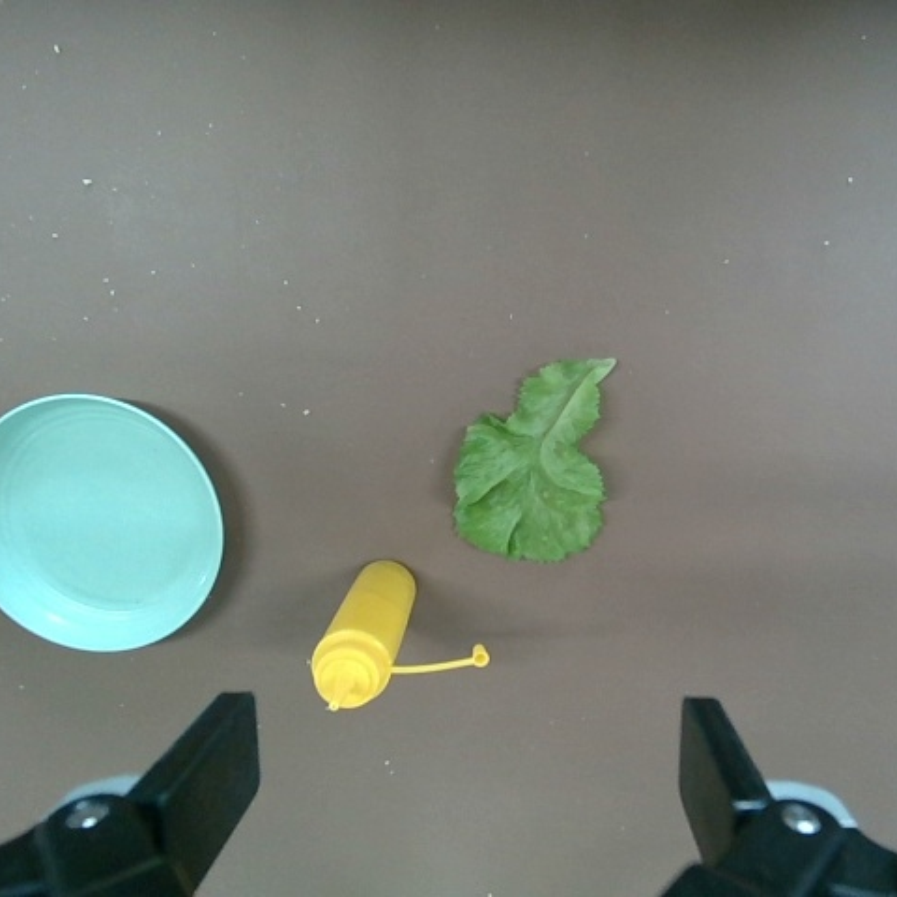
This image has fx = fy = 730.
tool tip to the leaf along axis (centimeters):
38
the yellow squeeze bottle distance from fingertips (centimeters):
28
